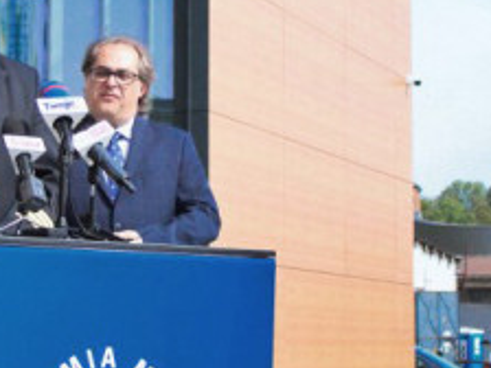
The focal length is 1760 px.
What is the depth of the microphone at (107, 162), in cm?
472.7
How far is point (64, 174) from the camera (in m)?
4.512
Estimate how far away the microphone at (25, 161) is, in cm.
451.6
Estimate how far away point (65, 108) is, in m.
5.191
